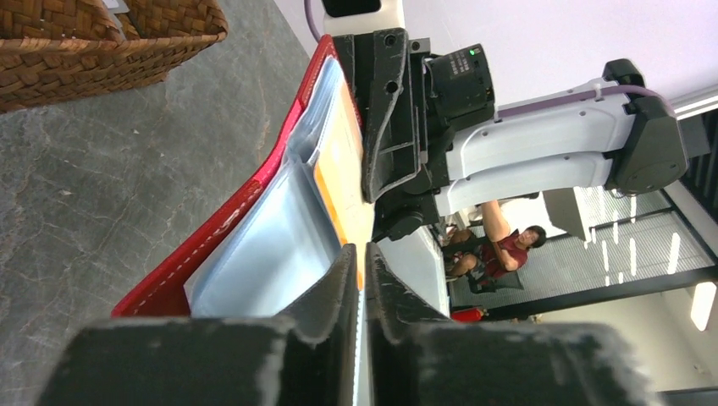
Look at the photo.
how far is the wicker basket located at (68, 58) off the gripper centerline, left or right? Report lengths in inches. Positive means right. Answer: -5.4
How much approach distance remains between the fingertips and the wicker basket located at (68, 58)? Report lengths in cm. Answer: 8.1
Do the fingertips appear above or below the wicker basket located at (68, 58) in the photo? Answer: below
